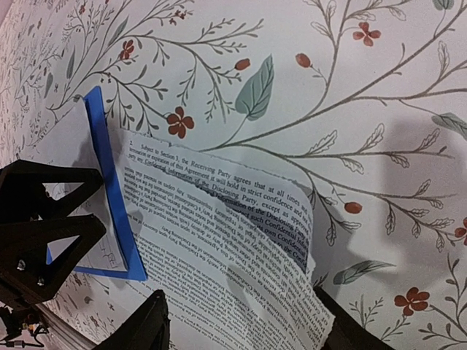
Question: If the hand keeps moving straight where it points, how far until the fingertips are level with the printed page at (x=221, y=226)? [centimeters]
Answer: 4.7 cm

